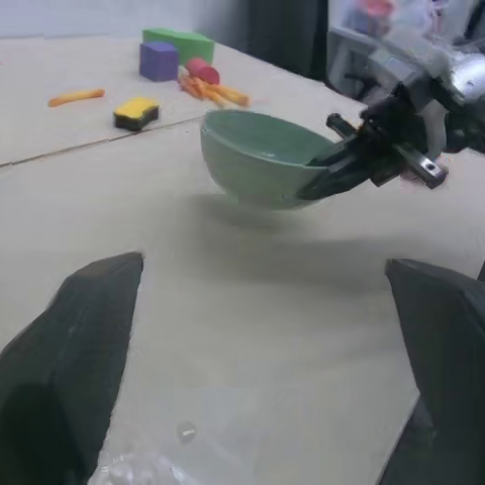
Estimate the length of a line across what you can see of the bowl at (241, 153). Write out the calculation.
True size: about 9.5 cm
Opposite edges: (201, 141), (313, 177)
Size in pixels = sqrt((313 - 201)^2 + (177 - 141)^2) = 118 px
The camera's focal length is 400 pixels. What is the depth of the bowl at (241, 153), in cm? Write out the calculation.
Depth = focal length * true size / size in pixels = 400 * 9.5 / 118 = 32.2 cm
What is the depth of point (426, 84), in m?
0.274
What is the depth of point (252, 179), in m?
0.314
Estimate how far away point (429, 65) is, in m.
0.268
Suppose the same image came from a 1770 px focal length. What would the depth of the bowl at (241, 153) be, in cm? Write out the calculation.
Depth = focal length * true size / size in pixels = 1770 * 9.5 / 118 = 142.5 cm
